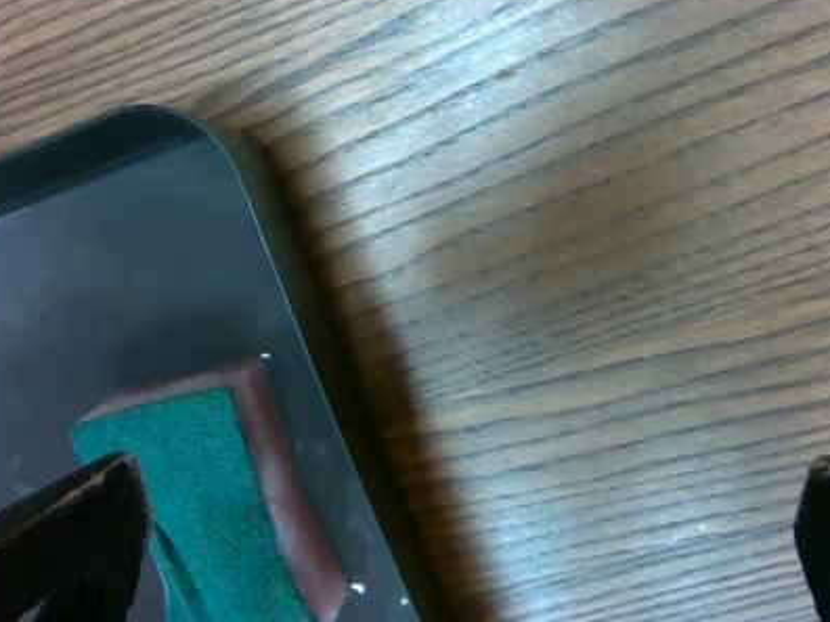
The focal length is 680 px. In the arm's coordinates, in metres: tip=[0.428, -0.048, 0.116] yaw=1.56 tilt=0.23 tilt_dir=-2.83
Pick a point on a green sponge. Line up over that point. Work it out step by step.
Green sponge: pixel (216, 556)
Going straight down, the gripper lands at: (501, 274)
Gap right in the picture ≈ -0.086 m
Gap up in the picture ≈ -0.084 m
Picture right, in the arm's axes = (cos(yaw), sin(yaw)) = (cos(1.56), sin(1.56)) = (0.011, 1.000)
Picture up, in the arm's axes = (-sin(yaw), cos(yaw)) = (-1.000, 0.011)
Move = gap right * picture right + gap up * picture up = -0.086 * (0.011, 1.000) + (-0.084) * (-1.000, 0.011) = (0.083, -0.087) m
New position = tip + move = (0.428, -0.048) + (0.083, -0.087) = (0.511, -0.135) m
Length of the move = sqrt(0.083^2 + (-0.087)^2) = 0.120 m
Lined up to begin with (within 0.02 m)? 0.120 >= 0.02, so no
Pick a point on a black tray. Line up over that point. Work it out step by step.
Black tray: pixel (86, 273)
Going straight down, the gripper lands at: (501, 274)
Gap right in the picture ≈ -0.137 m
Gap up in the picture ≈ -0.003 m
Picture right, in the arm's axes = (cos(yaw), sin(yaw)) = (cos(1.56), sin(1.56)) = (0.011, 1.000)
Picture up, in the arm's axes = (-sin(yaw), cos(yaw)) = (-1.000, 0.011)
Move = gap right * picture right + gap up * picture up = -0.137 * (0.011, 1.000) + (-0.003) * (-1.000, 0.011) = (0.001, -0.137) m
New position = tip + move = (0.428, -0.048) + (0.001, -0.137) = (0.429, -0.185) m
Length of the move = sqrt(0.001^2 + (-0.137)^2) = 0.137 m
Lined up to begin with (within 0.02 m)? 0.137 >= 0.02, so no
